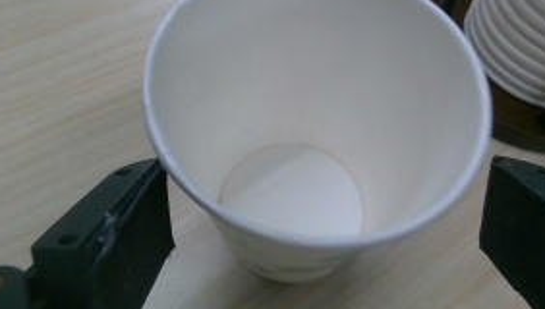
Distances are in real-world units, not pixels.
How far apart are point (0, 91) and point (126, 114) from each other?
54mm

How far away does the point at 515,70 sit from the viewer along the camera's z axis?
16.5 centimetres

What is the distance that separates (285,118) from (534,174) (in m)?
0.090

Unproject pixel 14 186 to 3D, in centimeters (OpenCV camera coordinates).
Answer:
(-9.6, 1.2, 15.8)

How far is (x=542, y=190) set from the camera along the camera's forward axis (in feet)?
0.249

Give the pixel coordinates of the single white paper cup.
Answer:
(315, 107)

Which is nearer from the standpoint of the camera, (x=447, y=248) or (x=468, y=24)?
(x=447, y=248)

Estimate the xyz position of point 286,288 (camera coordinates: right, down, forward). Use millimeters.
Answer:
(5, 46, 144)

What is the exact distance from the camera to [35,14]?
19.9cm

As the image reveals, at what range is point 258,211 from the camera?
15.6cm

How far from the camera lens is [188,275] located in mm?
145

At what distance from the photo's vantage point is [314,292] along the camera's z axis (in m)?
0.144

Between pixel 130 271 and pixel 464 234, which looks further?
pixel 464 234

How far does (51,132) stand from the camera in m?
0.170

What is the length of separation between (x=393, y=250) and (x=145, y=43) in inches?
5.51

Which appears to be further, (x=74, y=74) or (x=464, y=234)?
(x=74, y=74)

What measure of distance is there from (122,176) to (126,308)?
0.087 feet

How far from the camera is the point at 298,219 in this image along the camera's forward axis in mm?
155
